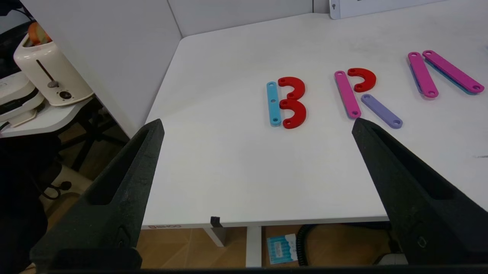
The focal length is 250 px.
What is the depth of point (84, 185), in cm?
95.1
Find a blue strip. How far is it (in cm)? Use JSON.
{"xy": [272, 90], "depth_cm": 48.1}
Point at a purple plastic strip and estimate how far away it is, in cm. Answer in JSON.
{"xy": [389, 117], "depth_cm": 38.8}
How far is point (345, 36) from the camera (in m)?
0.572
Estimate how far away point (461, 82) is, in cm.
39.3
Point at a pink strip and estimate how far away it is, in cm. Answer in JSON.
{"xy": [459, 77], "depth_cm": 40.1}
